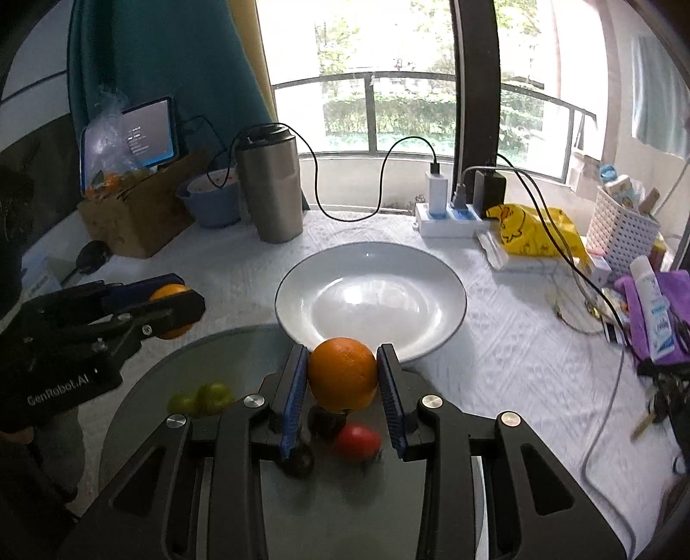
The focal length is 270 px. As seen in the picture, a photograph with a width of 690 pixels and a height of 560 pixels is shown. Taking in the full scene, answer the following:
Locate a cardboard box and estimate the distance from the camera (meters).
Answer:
[134, 216], 0.336 meters

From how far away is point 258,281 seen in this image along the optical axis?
31.9cm

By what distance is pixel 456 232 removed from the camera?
1.182 ft

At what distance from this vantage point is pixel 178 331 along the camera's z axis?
0.130 meters

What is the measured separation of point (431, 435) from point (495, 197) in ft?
1.200

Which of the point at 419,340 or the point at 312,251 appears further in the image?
the point at 312,251

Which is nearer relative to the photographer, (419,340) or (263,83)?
(419,340)

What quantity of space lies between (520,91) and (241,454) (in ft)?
7.288

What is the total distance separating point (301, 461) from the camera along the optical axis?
0.136m

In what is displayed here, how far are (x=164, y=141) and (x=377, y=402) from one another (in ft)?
1.987

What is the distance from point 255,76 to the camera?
30.6cm

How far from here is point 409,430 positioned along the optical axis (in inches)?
2.71

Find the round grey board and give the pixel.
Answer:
[142, 388]

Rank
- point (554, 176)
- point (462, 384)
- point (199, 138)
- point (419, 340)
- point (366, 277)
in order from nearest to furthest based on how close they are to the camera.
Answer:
point (462, 384), point (419, 340), point (366, 277), point (199, 138), point (554, 176)

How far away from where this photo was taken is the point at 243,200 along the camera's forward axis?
373mm

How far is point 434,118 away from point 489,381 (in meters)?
1.872

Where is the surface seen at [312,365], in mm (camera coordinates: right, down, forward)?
(-13, 37, 113)

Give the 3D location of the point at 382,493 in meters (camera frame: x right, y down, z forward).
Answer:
(0.026, 0.136, 0.129)

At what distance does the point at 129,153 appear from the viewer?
33.6cm
